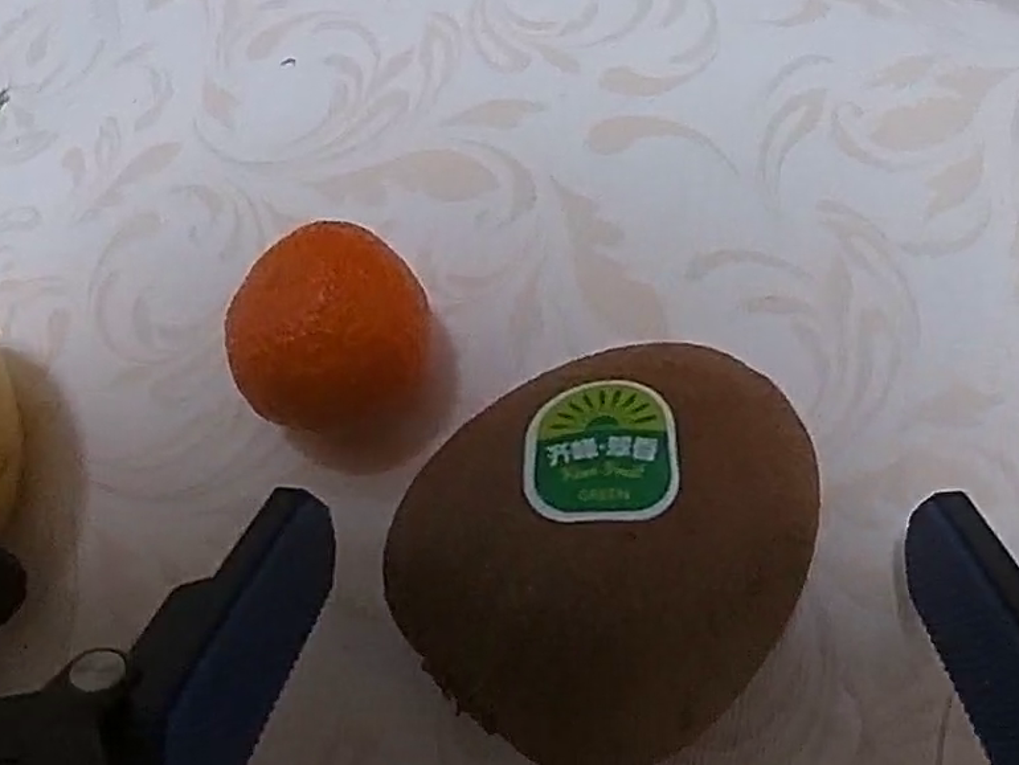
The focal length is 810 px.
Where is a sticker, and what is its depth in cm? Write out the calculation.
Pixel: (601, 444)
Edge pixels: (525, 453), (677, 449)
Size in pixels = sqrt((677 - 525)^2 + (453 - 449)^2) = 152 px
Real size ≈ 1.8 cm
Distance from the camera = focal length * real size / size in pixels = 810 * 1.8 / 152 = 9.6 cm
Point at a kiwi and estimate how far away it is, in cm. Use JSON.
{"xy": [601, 556], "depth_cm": 8.8}
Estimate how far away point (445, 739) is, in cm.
11.3
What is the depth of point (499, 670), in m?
0.088
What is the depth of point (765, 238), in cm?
15.5
